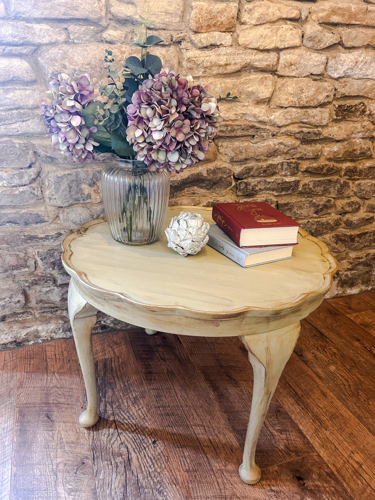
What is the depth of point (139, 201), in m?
1.175
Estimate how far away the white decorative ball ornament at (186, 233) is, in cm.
113.8
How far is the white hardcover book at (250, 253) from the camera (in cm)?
117.6
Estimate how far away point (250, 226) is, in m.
1.176
